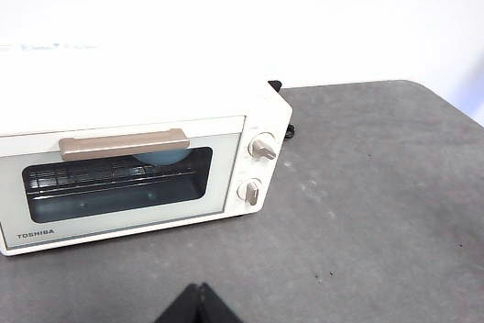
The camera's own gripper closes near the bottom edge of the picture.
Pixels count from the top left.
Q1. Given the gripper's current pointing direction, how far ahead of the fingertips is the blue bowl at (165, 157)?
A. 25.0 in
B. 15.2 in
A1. B

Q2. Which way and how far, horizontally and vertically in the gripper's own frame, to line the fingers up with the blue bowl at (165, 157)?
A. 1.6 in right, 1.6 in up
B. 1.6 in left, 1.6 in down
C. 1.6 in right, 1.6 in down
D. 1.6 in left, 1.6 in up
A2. B

